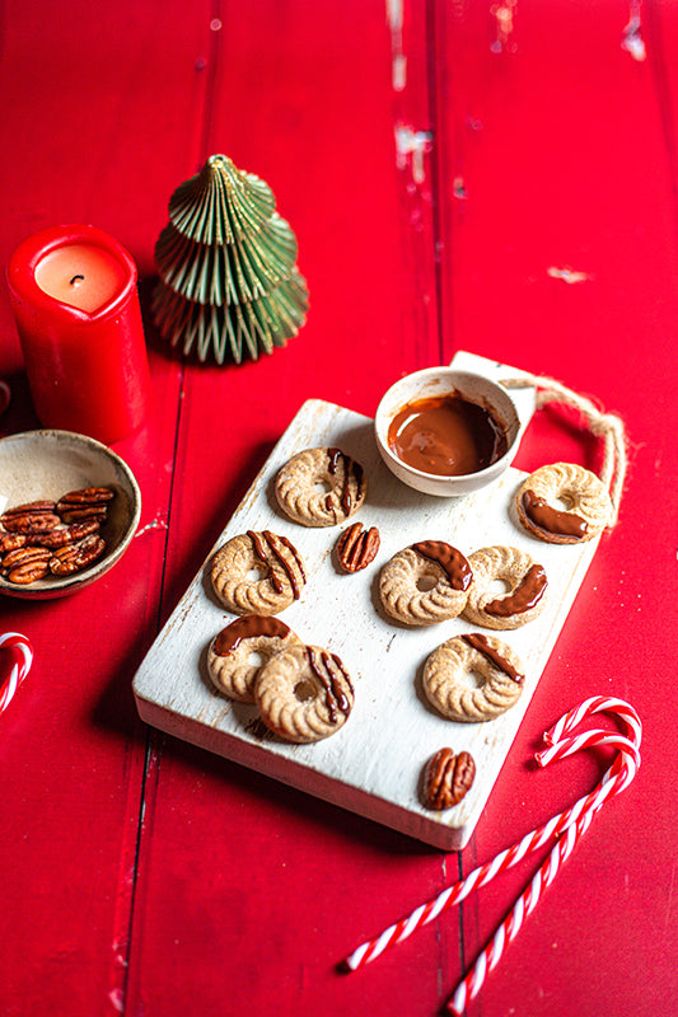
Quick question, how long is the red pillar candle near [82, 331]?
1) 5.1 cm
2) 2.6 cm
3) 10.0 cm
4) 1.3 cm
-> 3
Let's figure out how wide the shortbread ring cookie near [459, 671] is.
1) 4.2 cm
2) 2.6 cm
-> 1
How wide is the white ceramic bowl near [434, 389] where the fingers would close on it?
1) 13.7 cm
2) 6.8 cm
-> 2
